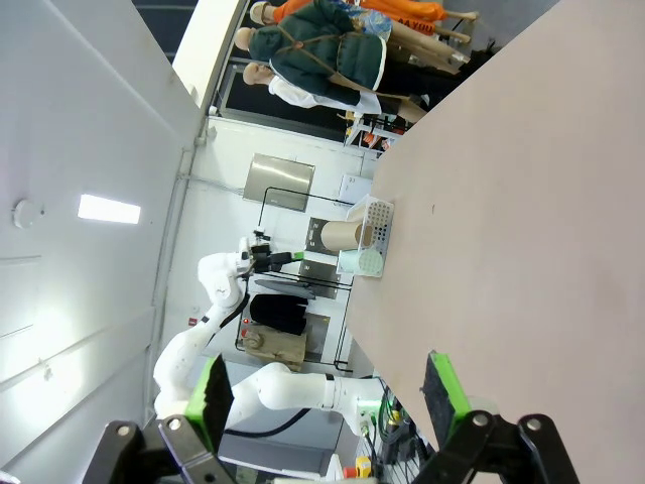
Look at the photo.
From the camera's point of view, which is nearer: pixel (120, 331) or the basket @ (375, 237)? The basket @ (375, 237).
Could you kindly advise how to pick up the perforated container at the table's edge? Grip its rim gently and keep it level.
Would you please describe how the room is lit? Brightly, with a glowing ceiling light.
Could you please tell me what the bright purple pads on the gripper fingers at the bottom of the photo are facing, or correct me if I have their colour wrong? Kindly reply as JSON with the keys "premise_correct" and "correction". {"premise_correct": false, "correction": "The pads on the gripper fingers are bright green, not purple."}
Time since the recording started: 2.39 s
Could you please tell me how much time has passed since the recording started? The recording started 2.39 s ago.
